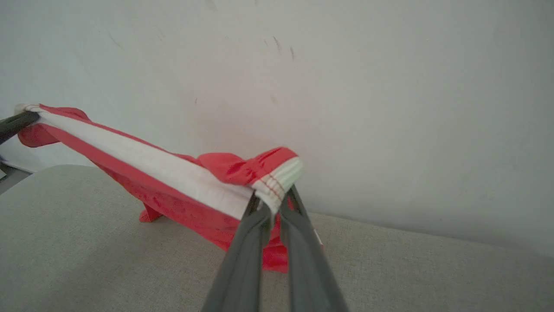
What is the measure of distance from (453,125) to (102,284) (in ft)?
1.568

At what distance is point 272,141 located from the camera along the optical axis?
1.186 feet

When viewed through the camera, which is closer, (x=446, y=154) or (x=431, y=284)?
(x=431, y=284)

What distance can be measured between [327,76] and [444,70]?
0.405ft

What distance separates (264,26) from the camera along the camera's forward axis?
0.246 m

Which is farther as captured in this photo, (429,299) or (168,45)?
(168,45)

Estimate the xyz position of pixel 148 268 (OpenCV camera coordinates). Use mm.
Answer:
(-163, 145, 268)

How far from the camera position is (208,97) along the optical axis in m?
0.337

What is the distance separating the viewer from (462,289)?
217 millimetres

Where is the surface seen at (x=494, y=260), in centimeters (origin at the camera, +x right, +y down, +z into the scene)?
(26.4, 12.7, 24.1)

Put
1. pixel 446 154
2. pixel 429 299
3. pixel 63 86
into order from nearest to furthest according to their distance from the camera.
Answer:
pixel 429 299 → pixel 446 154 → pixel 63 86

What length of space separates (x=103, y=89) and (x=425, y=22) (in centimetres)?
51.2

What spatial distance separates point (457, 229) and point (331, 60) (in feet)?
1.251

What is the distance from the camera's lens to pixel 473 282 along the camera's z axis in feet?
0.727

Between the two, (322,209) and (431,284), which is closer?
(431,284)

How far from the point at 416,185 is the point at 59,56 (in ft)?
2.188

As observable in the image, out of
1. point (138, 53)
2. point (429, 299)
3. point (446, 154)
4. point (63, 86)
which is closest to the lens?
point (429, 299)

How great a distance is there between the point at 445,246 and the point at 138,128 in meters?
0.563

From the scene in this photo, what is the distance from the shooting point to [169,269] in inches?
10.44

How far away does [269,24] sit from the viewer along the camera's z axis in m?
0.243

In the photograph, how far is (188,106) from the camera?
36.3 centimetres

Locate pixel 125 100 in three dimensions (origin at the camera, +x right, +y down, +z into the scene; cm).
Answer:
(-28.4, -10.4, 39.8)

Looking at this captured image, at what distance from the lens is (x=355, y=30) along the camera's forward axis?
22.2 cm
